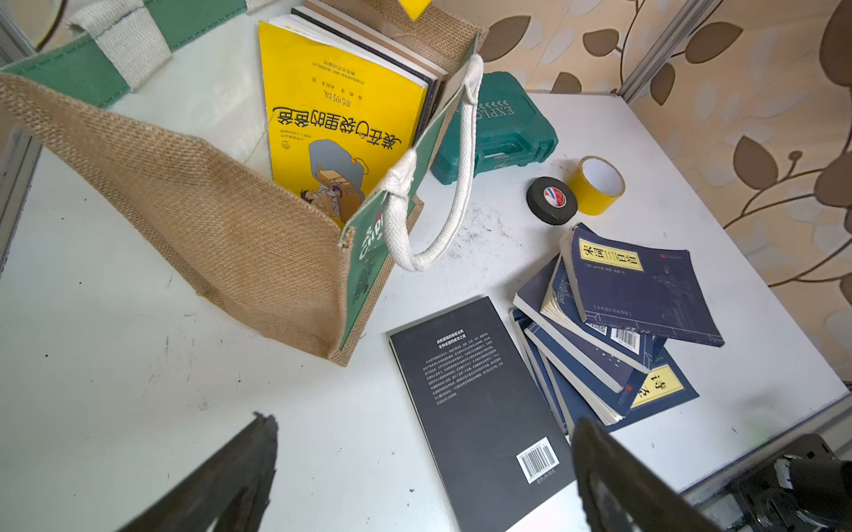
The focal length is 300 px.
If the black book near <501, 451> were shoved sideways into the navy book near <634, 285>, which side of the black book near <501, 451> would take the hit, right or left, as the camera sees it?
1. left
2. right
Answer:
2
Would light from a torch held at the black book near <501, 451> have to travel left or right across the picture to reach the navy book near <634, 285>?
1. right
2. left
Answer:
1
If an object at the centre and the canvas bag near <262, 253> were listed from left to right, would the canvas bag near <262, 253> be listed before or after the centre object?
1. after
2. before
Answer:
2
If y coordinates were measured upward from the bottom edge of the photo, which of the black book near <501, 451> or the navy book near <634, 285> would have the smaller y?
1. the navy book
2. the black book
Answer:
2
